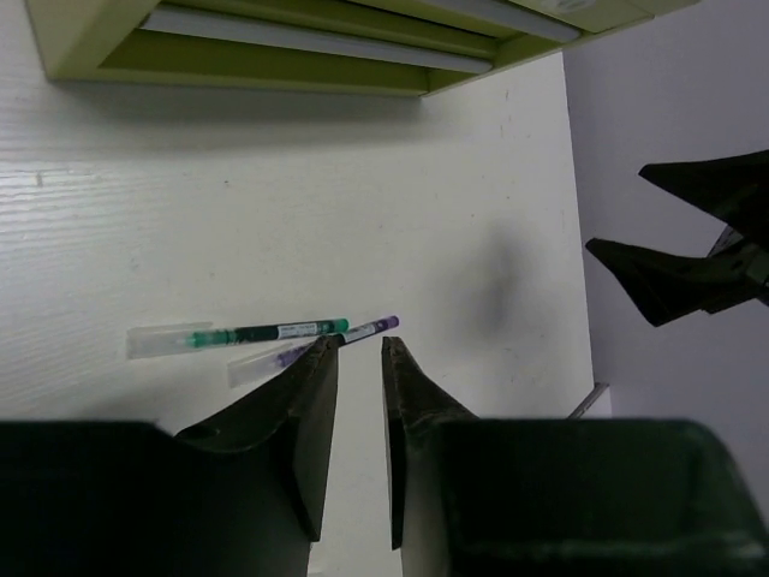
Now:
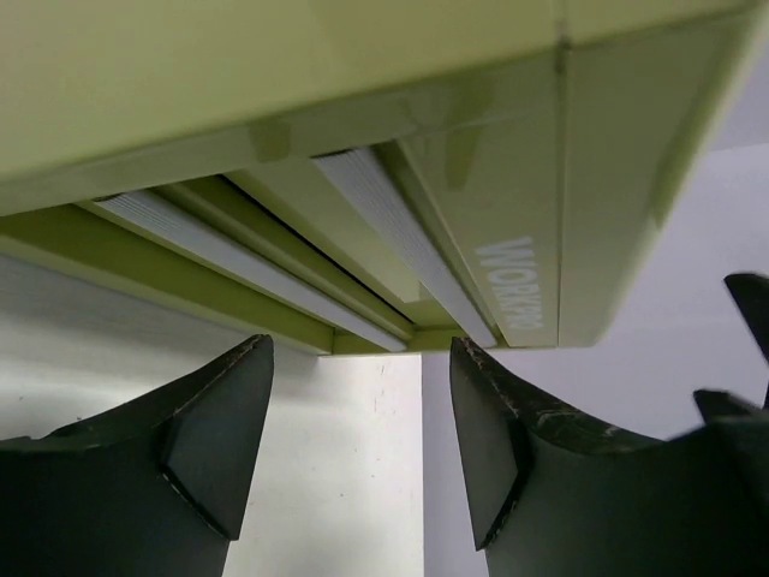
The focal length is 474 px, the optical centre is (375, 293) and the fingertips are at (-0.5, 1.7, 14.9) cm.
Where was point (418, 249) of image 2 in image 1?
out of view
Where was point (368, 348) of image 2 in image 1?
[459, 76]
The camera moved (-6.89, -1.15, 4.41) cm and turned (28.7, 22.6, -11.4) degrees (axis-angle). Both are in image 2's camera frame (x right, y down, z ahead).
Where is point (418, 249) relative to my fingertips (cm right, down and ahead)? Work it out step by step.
Match in image 1: out of view, so can't triangulate
Estimated depth ≈ 14.8 cm
Right of the camera = (x - centre x) × depth / focal length = (418 - 375) × 14.8 / 474 = 1.3 cm
Down from the camera = (y - centre y) × depth / focal length = (249 - 293) × 14.8 / 474 = -1.4 cm
From the fingertips = (right, down, depth) - fingertips = (1.3, -1.4, 14.8) - (-0.5, 1.7, 14.9) = (1.8, -3.1, -0.1) cm
Is that point where the fingertips would close? no
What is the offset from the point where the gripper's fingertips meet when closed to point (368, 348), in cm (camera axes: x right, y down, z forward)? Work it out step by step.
Match in image 1: (459, 76)
Lens distortion: small
With the camera's turn undone = (459, 76) rotated by (-28.7, -22.6, 11.4) degrees = (283, 329)
Shift in x = 283 - 368 = -85 px
Pixels from centre = 283 - 375 = -92 px
Depth = (focal length × move right - pixels from centre × move ahead) / shift = (474 × (-6.89) - (-92) × 4.41) / (-85) = (-3265.86 - (-405.72)) / (-85) = -2860.14 / (-85) = 33.6 cm
Right of the camera = (x - centre x) × depth / focal length = (368 - 375) × 33.6 / 474 = -0.5 cm
Down from the camera = (y - centre y) × depth / focal length = (348 - 293) × 33.6 / 474 = 3.9 cm
From the fingertips = (right, down, depth) - fingertips = (-0.5, 3.9, 33.6) - (-0.5, 1.7, 14.9) = (0.0, 2.2, 18.7) cm
Is that point where the fingertips would close? no
